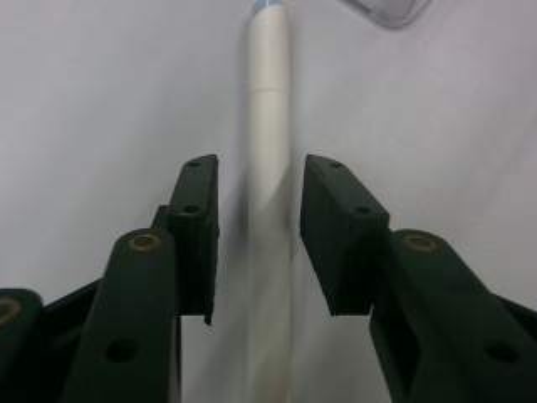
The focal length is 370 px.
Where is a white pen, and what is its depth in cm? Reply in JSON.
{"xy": [269, 126], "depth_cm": 10.1}
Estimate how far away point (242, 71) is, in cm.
12.2
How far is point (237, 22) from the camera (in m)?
0.123
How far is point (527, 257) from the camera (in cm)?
11.2
